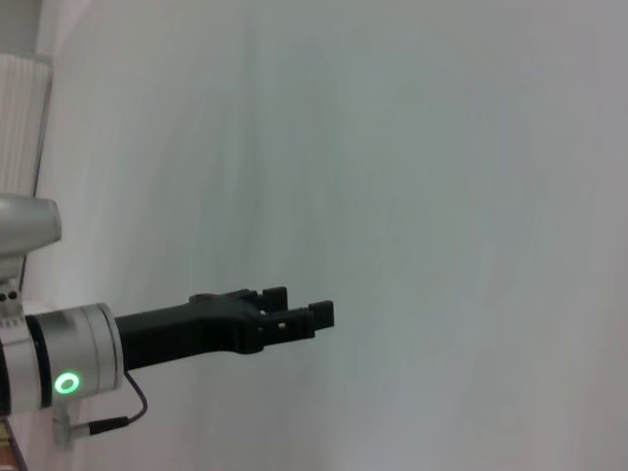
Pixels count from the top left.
nearer the camera, the surface at (600, 468) or the surface at (313, 166)	The surface at (600, 468).
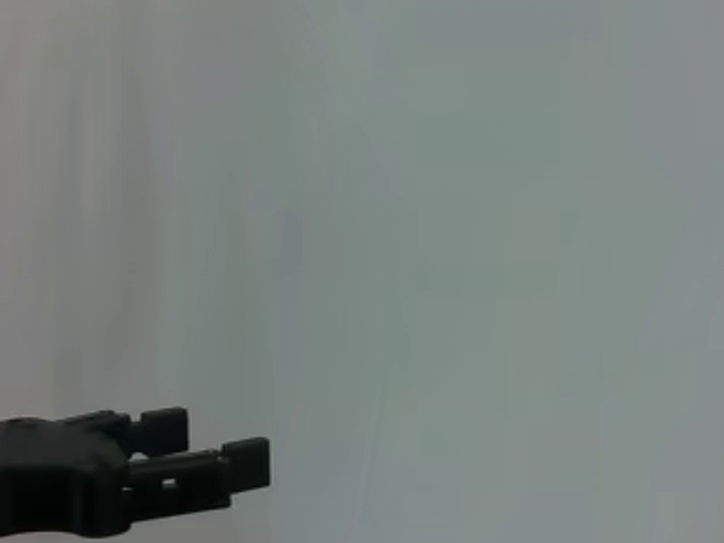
nearer the camera, the surface at (224, 140) or the surface at (411, 164)	The surface at (411, 164).
